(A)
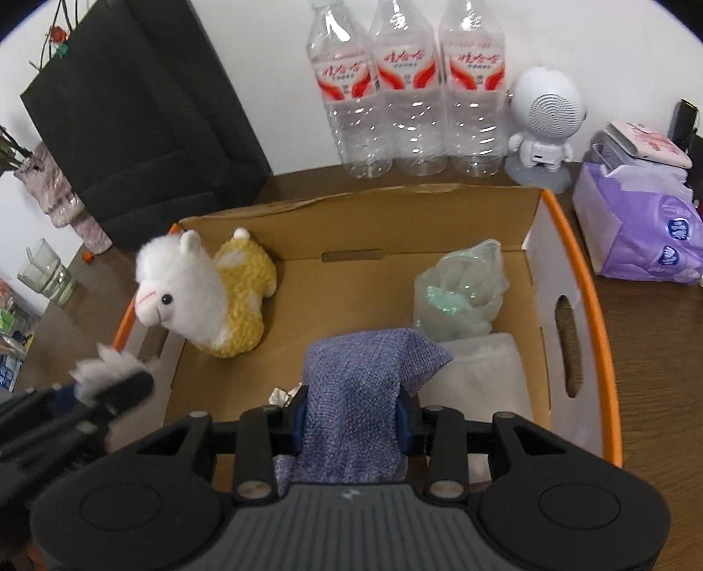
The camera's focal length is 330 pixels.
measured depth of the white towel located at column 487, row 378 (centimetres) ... 17
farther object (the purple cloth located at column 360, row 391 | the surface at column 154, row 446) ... purple cloth located at column 360, row 391
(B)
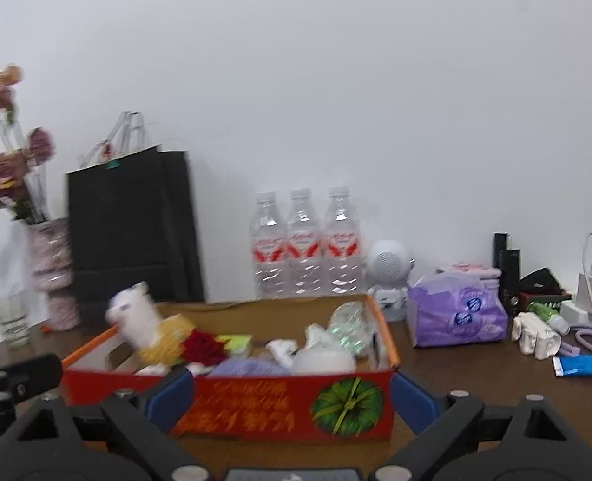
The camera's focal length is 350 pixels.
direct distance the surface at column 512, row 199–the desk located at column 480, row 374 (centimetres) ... 38
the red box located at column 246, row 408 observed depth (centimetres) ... 25
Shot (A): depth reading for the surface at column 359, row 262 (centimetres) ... 28
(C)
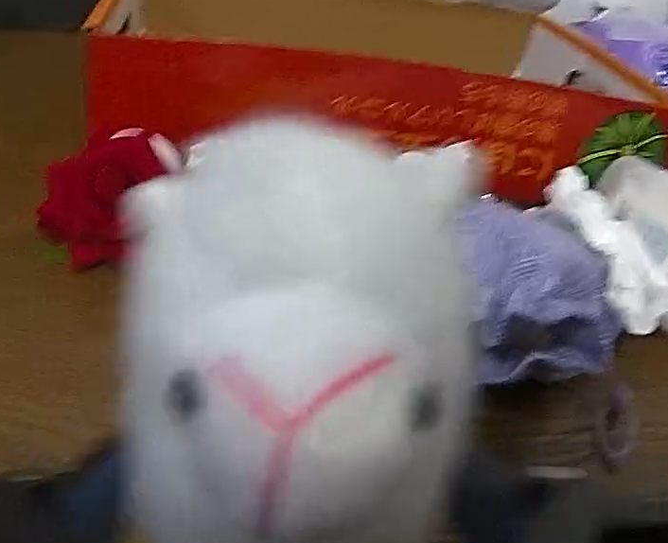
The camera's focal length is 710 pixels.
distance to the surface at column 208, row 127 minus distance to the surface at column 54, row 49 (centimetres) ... -17
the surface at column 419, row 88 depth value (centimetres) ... 32
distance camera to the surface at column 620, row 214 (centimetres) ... 31
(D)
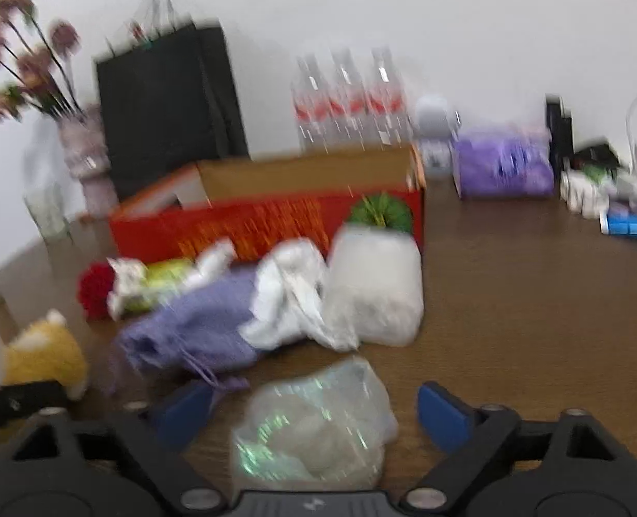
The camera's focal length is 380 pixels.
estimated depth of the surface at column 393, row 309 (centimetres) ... 23
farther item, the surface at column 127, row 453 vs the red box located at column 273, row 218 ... red box located at column 273, row 218
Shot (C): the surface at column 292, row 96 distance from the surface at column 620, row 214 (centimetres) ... 16
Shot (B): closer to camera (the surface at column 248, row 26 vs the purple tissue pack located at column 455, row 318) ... purple tissue pack located at column 455, row 318
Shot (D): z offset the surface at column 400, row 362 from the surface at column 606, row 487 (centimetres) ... 18
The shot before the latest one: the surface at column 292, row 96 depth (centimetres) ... 32
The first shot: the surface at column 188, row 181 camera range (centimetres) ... 29
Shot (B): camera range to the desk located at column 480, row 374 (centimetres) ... 33
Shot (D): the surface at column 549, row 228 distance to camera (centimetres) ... 37
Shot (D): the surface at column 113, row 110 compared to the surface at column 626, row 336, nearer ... surface at column 626, row 336
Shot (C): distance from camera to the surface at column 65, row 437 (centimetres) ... 19
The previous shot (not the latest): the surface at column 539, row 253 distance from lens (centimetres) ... 24
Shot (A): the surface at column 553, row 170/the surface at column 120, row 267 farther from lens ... surface at column 120, row 267
